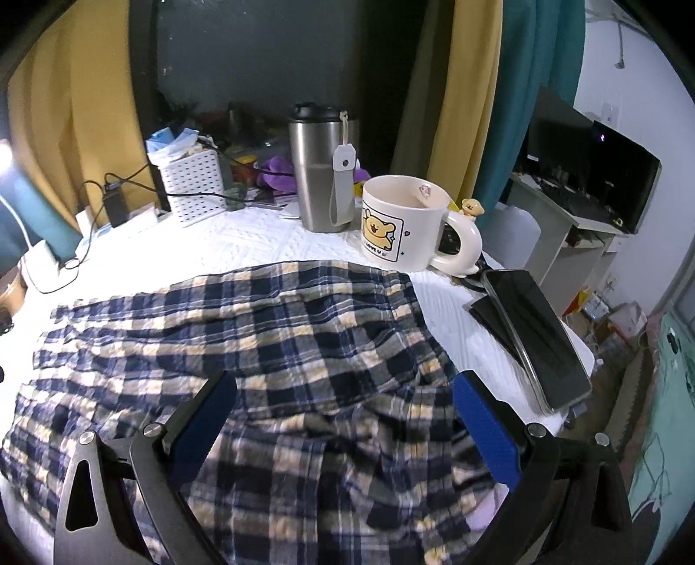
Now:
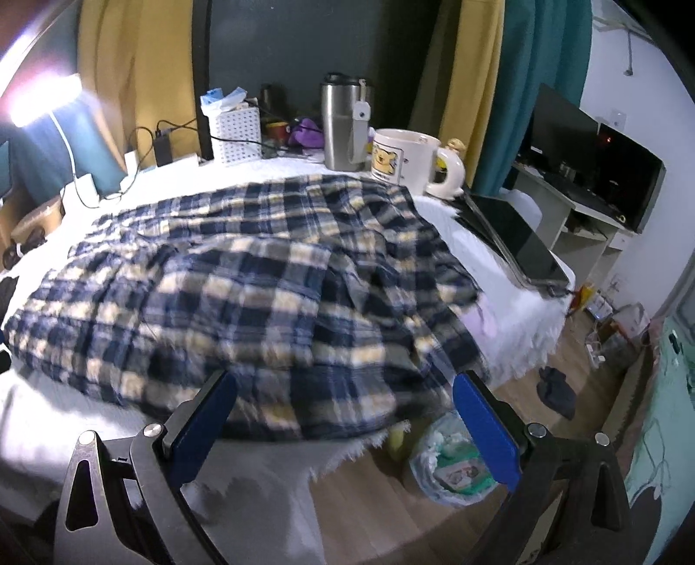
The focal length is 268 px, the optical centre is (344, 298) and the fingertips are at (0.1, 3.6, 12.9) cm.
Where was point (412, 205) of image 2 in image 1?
[421, 317]
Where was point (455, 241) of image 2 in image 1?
[470, 354]
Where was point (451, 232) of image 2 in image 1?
[466, 339]
